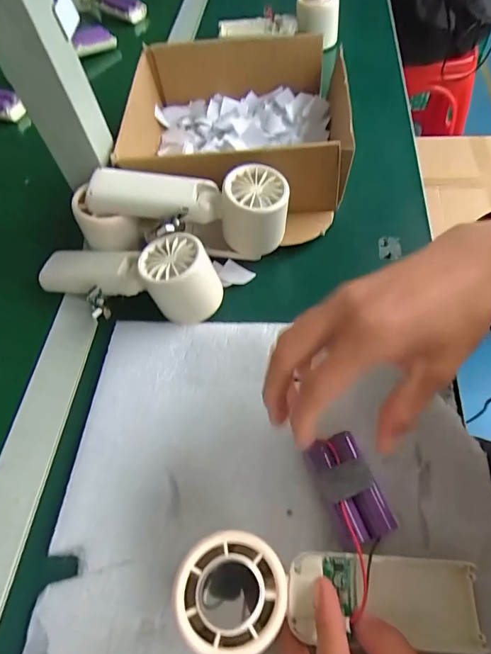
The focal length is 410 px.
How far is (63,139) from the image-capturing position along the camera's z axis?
0.358m

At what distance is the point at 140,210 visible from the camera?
0.352 m

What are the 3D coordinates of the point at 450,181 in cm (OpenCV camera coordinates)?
(50.9, -36.0, 99.9)

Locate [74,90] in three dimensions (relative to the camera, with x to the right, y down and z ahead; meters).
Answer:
(-0.130, -0.181, 0.336)

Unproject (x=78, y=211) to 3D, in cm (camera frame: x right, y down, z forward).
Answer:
(-14.0, -9.7, 36.4)

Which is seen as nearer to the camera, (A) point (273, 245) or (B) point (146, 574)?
(B) point (146, 574)

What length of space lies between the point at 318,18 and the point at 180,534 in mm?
661

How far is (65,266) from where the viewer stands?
1.242 ft

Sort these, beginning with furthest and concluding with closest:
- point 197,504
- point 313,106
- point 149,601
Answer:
point 313,106 → point 197,504 → point 149,601

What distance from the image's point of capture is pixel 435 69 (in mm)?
1130

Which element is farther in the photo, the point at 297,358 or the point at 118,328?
the point at 118,328

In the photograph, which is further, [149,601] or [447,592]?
[149,601]

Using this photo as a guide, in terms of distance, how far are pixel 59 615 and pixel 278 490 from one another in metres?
0.148

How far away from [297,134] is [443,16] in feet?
2.798

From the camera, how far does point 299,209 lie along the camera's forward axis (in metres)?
0.403

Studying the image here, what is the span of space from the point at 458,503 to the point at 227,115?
0.460m

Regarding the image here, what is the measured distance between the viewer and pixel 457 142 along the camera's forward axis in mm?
1034

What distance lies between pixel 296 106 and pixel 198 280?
282 millimetres

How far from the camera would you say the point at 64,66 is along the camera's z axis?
32.4 centimetres

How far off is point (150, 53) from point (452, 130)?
123.6cm

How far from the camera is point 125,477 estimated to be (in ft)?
0.934

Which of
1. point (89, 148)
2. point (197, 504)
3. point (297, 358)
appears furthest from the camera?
point (89, 148)

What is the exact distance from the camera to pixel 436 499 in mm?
252
